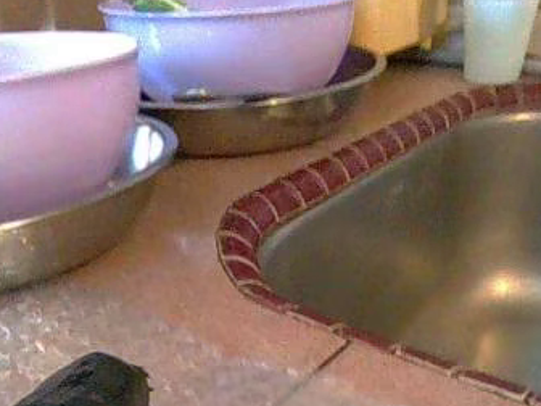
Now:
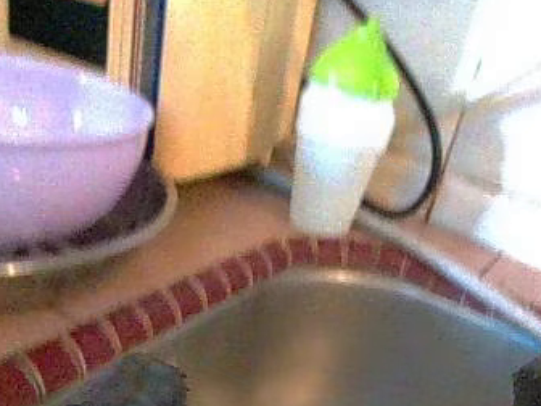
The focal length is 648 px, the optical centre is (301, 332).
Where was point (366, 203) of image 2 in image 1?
[530, 56]
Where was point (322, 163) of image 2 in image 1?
[490, 15]
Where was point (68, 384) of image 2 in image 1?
[340, 188]
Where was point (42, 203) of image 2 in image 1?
[297, 63]
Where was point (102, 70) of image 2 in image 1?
out of view
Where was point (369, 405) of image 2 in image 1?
out of view
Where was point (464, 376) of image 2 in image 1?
out of view
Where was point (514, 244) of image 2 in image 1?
out of view
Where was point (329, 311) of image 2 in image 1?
[515, 145]
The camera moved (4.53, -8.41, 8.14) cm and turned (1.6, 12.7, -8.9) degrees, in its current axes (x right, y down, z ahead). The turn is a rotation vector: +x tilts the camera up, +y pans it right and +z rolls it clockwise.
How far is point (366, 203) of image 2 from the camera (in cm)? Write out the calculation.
Match in image 1: (530, 56)
Lens distortion: small
Corrected for the turn = (530, 56) rotated by (-1.6, -12.7, 8.9) degrees = (412, 117)
Shift in y = 117 − 203 = -86 px
Pixels from centre = 117 − 332 = -215 px
Depth = (focal length × move down − pixels from centre × move ahead) / shift = (648 × (-8.41) − (-215) × 8.14) / (-86) = (-5449.68 − (-1750.1)) / (-86) = -3699.58 / (-86) = 43.0 cm
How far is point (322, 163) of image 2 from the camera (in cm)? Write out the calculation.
Match in image 1: (490, 15)
Lens distortion: small
Corrected for the turn = (490, 15) rotated by (-1.6, -12.7, 8.9) degrees = (383, 71)
Shift in y = 71 − 163 = -92 px
Pixels from centre = 71 − 332 = -261 px
Depth = (focal length × move down − pixels from centre × move ahead) / shift = (648 × (-8.41) − (-261) × 8.14) / (-92) = (-5449.68 − (-2124.54)) / (-92) = -3325.14 / (-92) = 36.1 cm
